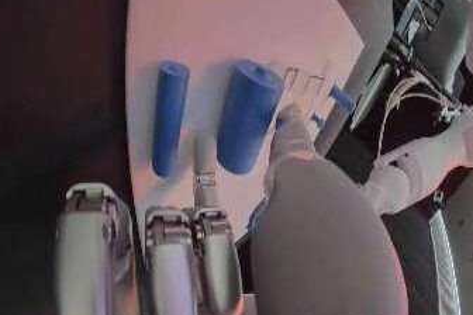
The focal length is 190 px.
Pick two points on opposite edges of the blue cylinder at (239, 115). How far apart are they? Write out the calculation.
True size ≈ 3.1 cm
Opposite edges: (223, 110), (268, 125)
Size in the image = √((268 - 223)² + (125 - 110)²) = 47 px
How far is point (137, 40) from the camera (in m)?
0.064
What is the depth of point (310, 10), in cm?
13.0
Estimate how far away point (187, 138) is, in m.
0.123
